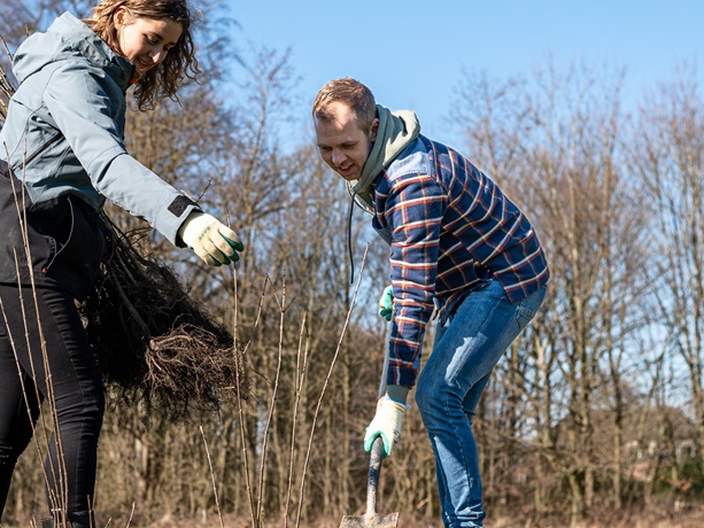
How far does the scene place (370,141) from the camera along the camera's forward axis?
3.73 meters

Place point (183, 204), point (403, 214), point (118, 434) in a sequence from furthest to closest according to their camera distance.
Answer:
1. point (118, 434)
2. point (403, 214)
3. point (183, 204)

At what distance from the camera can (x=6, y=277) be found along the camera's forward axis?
3.09 metres

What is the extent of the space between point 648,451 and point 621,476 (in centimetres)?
71

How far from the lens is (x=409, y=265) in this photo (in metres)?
3.66

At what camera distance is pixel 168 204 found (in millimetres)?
2779

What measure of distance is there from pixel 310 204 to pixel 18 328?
12816 mm

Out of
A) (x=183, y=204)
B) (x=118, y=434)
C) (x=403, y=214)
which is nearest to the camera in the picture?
(x=183, y=204)

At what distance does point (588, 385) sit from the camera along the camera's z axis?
17.1 m

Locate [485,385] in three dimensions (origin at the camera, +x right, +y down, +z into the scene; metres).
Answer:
(0.52, 0.47, 4.25)

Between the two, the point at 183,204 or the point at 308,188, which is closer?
the point at 183,204

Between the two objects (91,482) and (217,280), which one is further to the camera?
(217,280)

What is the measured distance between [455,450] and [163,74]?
5.44 feet

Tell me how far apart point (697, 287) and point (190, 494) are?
9.62 metres

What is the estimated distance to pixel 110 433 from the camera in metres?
15.4

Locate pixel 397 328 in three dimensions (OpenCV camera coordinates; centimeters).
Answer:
(15, 22, 363)

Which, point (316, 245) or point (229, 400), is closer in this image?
point (229, 400)

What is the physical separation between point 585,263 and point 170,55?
1451 cm

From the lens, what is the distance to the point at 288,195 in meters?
15.8

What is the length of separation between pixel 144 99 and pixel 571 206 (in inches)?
562

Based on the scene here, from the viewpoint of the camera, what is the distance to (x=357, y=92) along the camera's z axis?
3.70 metres

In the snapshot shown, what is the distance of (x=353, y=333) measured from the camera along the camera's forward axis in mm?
16256

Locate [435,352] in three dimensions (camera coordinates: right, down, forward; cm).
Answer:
(30, 32, 392)
